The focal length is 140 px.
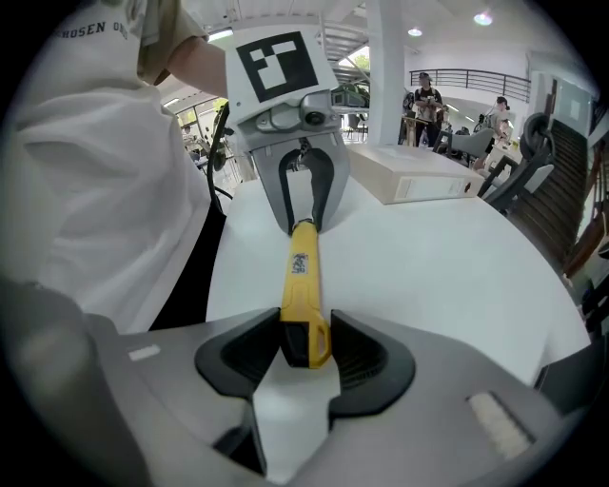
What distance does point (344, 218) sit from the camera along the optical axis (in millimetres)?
205

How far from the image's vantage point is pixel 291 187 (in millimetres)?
296

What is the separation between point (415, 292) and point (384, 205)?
15.1cm

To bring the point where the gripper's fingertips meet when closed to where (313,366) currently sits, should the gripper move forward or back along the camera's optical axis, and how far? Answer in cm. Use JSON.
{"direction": "back", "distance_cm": 3.4}

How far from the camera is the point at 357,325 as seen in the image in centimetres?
8.0

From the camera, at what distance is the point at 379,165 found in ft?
0.681

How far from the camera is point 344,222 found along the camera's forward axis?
0.200 meters

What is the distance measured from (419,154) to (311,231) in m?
0.364

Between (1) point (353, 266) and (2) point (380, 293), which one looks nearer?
(2) point (380, 293)

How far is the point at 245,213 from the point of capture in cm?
23.3

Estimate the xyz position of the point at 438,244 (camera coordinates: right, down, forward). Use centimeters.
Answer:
(17.2, 0.6, 15.3)

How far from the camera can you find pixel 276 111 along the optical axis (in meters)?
0.105

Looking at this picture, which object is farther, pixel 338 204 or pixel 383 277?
pixel 338 204

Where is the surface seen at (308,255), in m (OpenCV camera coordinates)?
(0.000, 0.015, 0.138)

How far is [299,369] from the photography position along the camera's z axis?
8.7cm

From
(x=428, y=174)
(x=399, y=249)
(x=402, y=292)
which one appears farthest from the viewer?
(x=428, y=174)

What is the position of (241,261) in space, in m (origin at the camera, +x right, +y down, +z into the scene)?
(-0.082, 0.025, 0.163)

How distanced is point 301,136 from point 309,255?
122mm

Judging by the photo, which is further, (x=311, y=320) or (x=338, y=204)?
(x=338, y=204)

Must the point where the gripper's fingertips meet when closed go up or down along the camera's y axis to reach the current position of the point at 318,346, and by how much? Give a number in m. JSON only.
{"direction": "down", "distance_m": 0.026}

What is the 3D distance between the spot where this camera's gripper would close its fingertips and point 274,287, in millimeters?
41

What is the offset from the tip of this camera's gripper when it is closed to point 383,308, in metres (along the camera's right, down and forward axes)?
(0.073, 0.008, 0.006)

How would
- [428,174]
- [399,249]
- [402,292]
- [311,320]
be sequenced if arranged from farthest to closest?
[428,174], [399,249], [402,292], [311,320]

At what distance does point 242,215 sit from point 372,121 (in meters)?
1.557

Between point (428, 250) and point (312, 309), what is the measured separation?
0.529 ft

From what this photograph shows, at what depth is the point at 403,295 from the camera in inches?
4.64

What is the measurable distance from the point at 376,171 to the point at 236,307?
27.8cm
